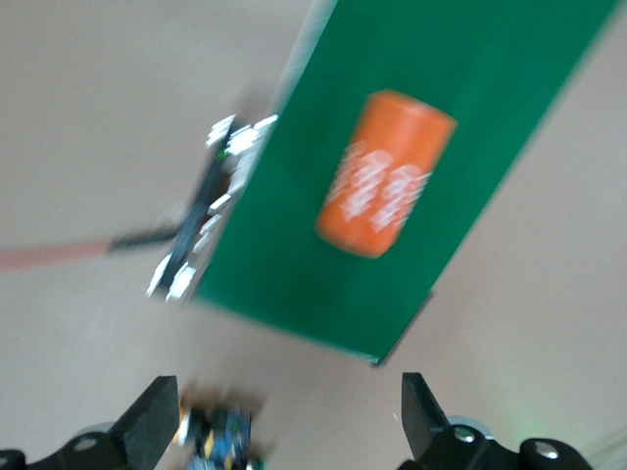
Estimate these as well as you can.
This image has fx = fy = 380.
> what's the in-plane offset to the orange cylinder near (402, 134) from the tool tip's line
right by 54 mm, up by 113 mm
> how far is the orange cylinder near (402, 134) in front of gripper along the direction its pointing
41 mm
